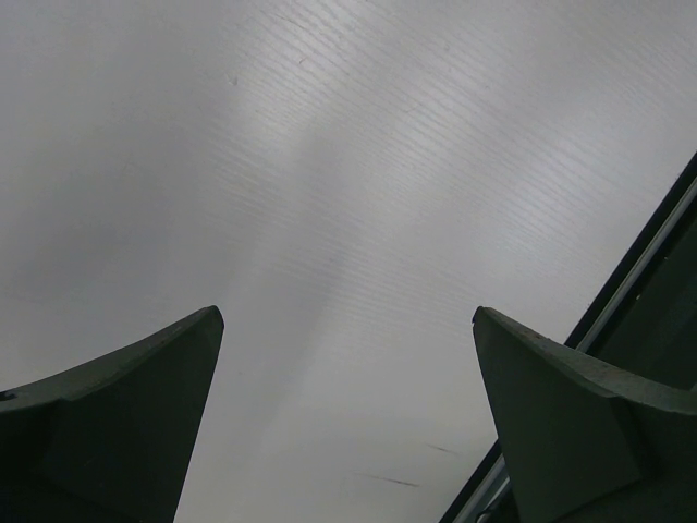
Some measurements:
(1) Tell me if pixel (455, 33) is beyond 0.4 m from the camera.
Solution: no
(2) I need to know which is nearer the camera, the metal rail @ (619, 294) or the bare white table @ (327, 163). Tell me briefly.
Solution: The bare white table is the nearer one.
(3) Any idea how far the metal rail @ (619, 294) is from pixel (566, 157)? Tell me briefly.
Solution: I get 0.132 m.
(4) Let me know the depth of pixel (577, 193). Tell me briefly.
Solution: Estimated at 0.294 m.
(5) Which is the far one, pixel (523, 235) or pixel (467, 465)? Tell me briefly.
Solution: Pixel (467, 465) is further.
(6) Find the distance between pixel (351, 204) and the bare white table @ (327, 163). Tell me briefly.
Solution: 0.028 m
(7) Along the viewing direction, how far away is pixel (351, 204)? Tell me briefly.
Solution: 0.256 m, roughly.
(8) distance pixel (523, 235) and pixel (467, 465)
Tell me briefly.
Solution: Roughly 0.205 m in a straight line.
